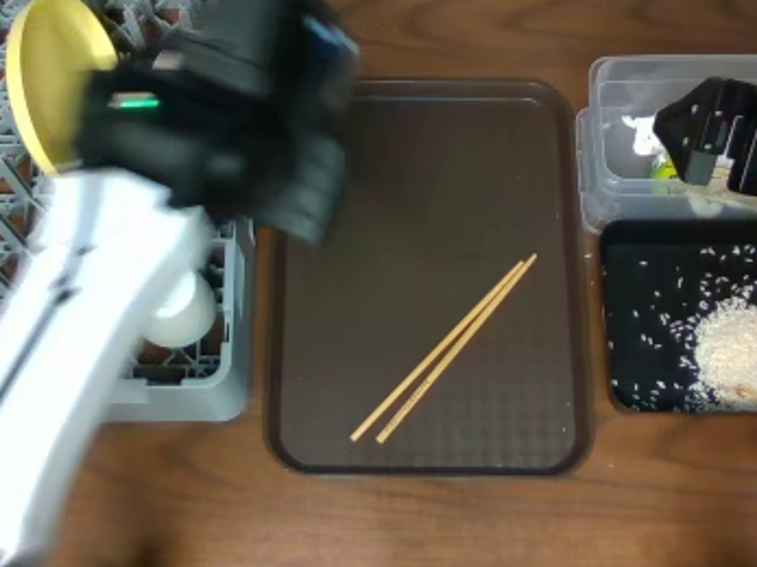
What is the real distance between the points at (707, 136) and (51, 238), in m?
0.41
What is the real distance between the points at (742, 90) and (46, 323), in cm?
44.7
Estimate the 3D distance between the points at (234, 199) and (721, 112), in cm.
32.9
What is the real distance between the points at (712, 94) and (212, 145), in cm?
34.1
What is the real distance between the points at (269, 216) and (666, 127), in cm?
28.2
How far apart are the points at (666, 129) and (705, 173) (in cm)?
5.6
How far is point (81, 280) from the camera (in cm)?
43.2
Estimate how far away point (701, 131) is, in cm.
62.6
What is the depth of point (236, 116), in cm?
45.5
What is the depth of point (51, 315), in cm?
42.8
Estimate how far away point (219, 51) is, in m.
0.51
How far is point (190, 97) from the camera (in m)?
0.46
